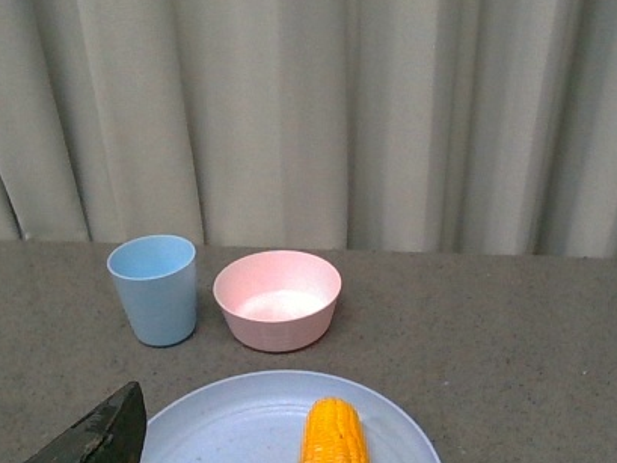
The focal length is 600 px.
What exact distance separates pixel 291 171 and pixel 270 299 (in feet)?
0.475

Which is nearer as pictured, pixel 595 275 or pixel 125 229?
pixel 595 275

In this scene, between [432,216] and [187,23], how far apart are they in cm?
33.4

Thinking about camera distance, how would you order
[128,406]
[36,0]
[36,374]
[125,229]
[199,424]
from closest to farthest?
1. [128,406]
2. [199,424]
3. [36,374]
4. [36,0]
5. [125,229]

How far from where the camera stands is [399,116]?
0.642m

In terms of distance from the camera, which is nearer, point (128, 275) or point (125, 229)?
point (128, 275)

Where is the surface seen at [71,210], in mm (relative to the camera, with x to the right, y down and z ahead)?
(-281, -24, 726)

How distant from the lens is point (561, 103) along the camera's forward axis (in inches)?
25.17

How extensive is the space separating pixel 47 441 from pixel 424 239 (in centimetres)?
44.2

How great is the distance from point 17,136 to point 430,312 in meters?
0.478

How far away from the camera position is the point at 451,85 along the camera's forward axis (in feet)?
2.064

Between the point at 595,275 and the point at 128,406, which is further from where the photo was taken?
the point at 595,275

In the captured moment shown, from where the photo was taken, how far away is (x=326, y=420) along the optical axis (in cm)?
40.7

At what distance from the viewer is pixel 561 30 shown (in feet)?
1.905

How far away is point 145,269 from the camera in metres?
0.569

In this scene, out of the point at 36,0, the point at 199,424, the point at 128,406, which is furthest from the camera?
the point at 36,0

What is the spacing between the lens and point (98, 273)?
2.211ft

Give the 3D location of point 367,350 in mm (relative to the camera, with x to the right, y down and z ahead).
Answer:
(54, 109, 544)

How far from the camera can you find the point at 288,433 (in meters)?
0.448

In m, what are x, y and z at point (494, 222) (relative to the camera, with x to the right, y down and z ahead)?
(0.217, -0.010, 0.697)

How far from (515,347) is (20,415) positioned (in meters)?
0.428

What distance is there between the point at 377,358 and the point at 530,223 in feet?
0.912

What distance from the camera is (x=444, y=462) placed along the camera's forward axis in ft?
1.397
